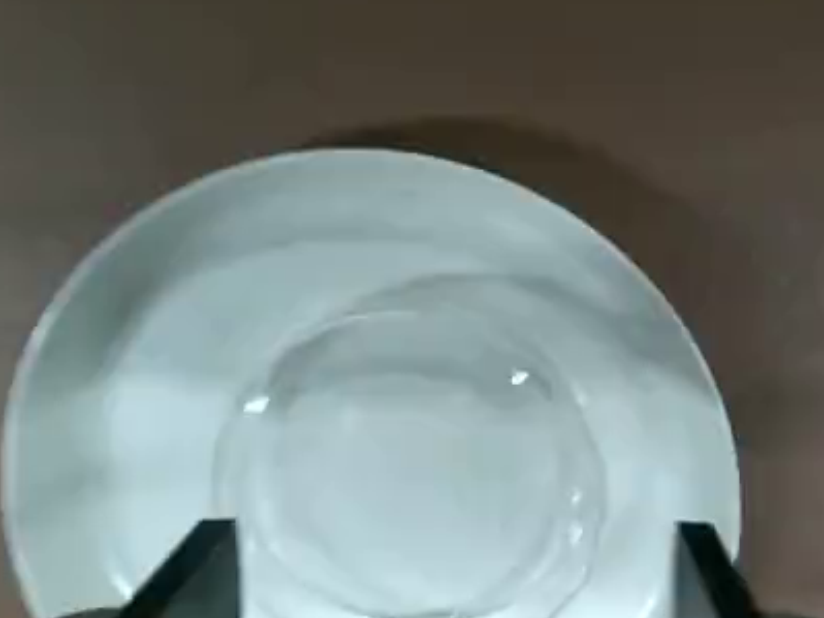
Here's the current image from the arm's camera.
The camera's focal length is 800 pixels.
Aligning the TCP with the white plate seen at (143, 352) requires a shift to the left.
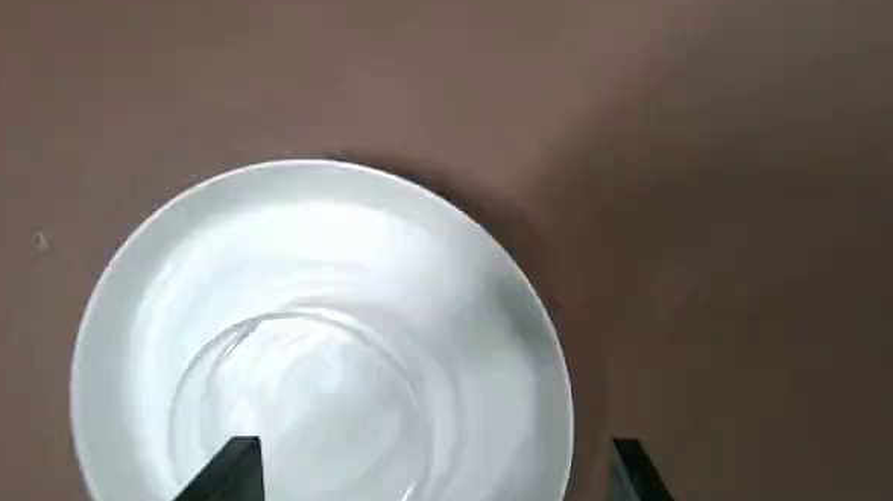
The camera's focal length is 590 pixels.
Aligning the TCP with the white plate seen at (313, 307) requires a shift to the left.
